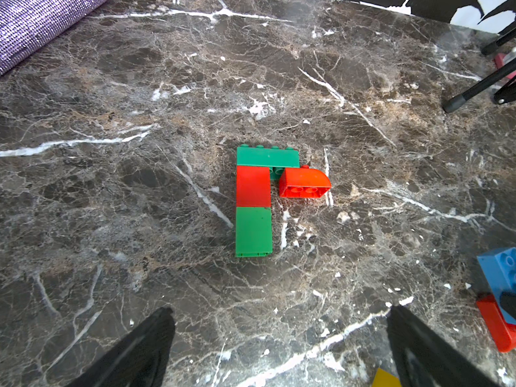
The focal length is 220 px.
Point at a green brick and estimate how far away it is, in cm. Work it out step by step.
Position in the image: (253, 245)
Opposite edges: (236, 231), (272, 231)
Size in pixels = 272 − 236 = 36 px
Real size ≈ 3.1 cm
Depth = focal length × real size / size in pixels = 220 × 3.1 / 36 = 18.9 cm
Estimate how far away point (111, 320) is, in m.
0.177
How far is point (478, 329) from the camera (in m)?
0.239
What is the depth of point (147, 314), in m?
0.184
